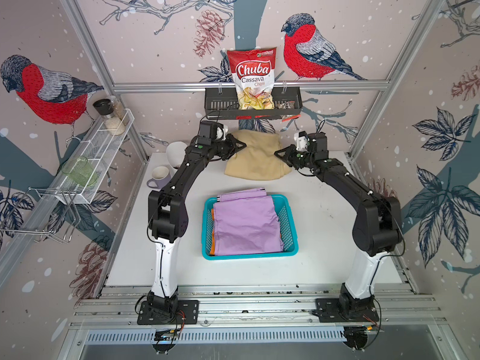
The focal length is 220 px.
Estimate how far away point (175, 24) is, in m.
0.803
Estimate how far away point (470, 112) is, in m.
0.635
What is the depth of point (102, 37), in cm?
81.4
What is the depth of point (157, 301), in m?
0.650
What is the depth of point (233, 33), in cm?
82.7
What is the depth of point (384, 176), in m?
1.040
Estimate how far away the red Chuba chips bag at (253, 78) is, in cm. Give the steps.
Physical size: about 15.5 cm
Opposite edges: (233, 78), (273, 78)
Size in the image = 273 - 233 = 40 px
Distance from the camera = focal length * physical size / size in the image = 220 * 15.5 / 40 = 85.2 cm
